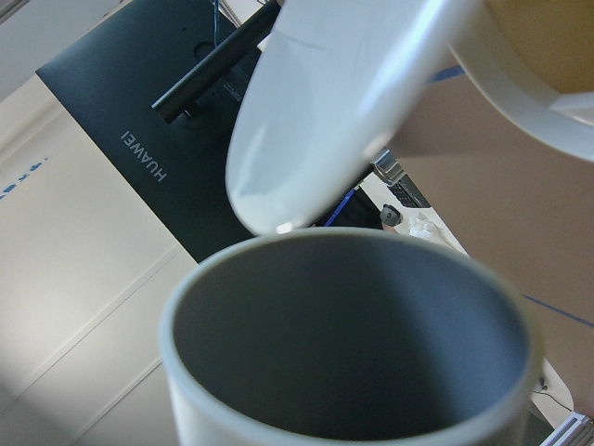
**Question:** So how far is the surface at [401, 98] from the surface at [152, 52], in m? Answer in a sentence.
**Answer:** The direct distance between the surface at [401, 98] and the surface at [152, 52] works out to 0.672 m.

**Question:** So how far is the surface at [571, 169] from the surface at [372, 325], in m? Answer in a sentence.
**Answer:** The direct distance between the surface at [571, 169] and the surface at [372, 325] works out to 0.328 m.

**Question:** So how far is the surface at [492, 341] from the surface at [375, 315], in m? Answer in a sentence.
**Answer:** The direct distance between the surface at [492, 341] and the surface at [375, 315] works out to 0.037 m.

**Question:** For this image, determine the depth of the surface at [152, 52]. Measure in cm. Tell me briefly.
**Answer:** The surface at [152, 52] is at a depth of 73.9 cm.

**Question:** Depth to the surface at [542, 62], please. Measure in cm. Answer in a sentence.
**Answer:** Along the camera's viewing axis, the surface at [542, 62] is 16.1 cm out.

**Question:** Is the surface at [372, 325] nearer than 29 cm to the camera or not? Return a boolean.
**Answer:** true

